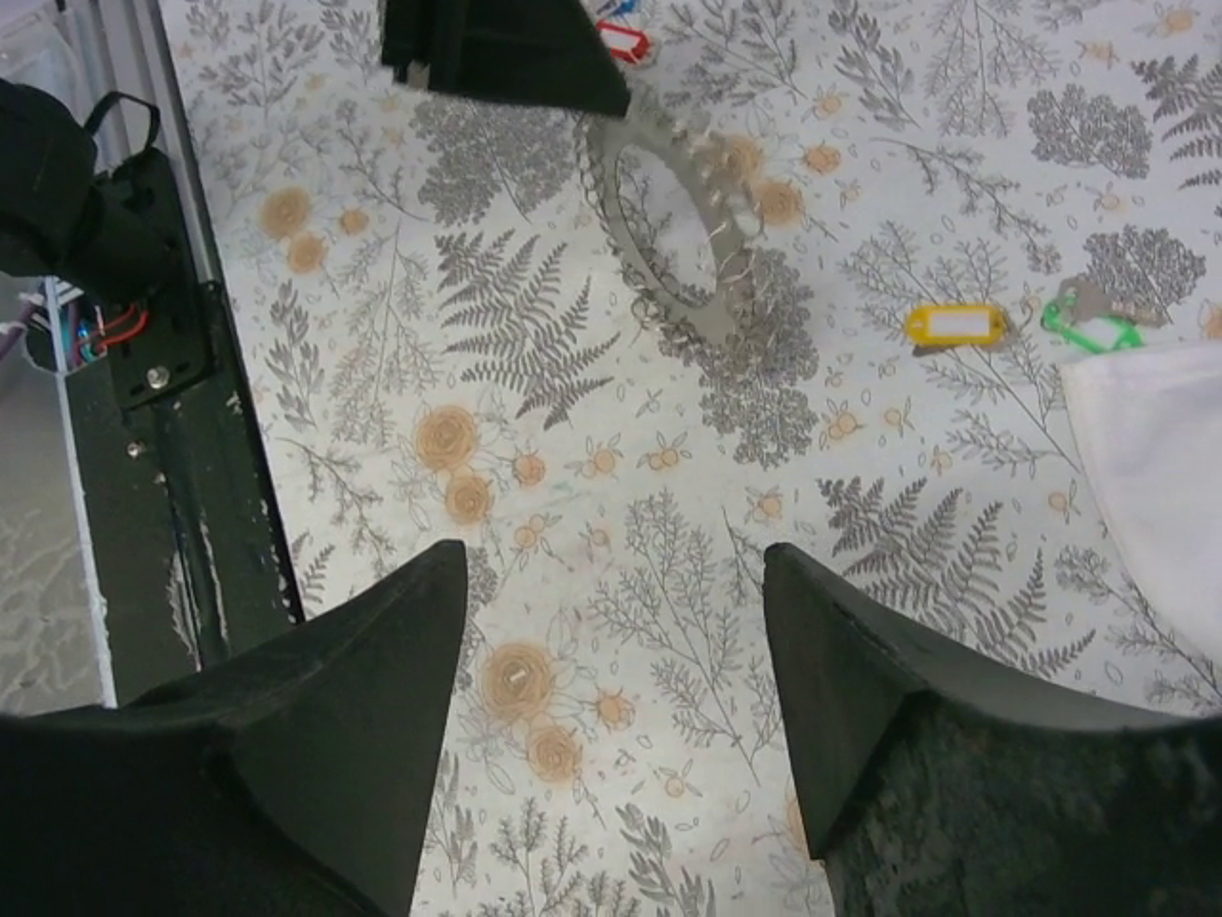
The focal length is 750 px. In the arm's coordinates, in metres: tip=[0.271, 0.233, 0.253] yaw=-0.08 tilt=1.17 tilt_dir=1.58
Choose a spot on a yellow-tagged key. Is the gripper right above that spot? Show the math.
Yellow-tagged key: pixel (936, 325)
Going straight down, the gripper lands at: (715, 637)
Offset right in the image ≈ 0.124 m
Offset up in the image ≈ 0.160 m
Image right, in the arm's axes = (cos(yaw), sin(yaw)) = (cos(-0.08), sin(-0.08)) = (0.997, -0.080)
Image up, in the arm's axes = (-sin(yaw), cos(yaw)) = (0.080, 0.997)
Move = offset right × image right + offset up × image up = 0.124 × (0.997, -0.080) + 0.160 × (0.080, 0.997) = (0.136, 0.150) m
Target = tip + move = (0.271, 0.233) + (0.136, 0.150) = (0.407, 0.383) m
Length of the move = √(0.136² + 0.150²) = 0.202 m
Lined up (within 0.02 m)? 0.202 ≥ 0.02, so no
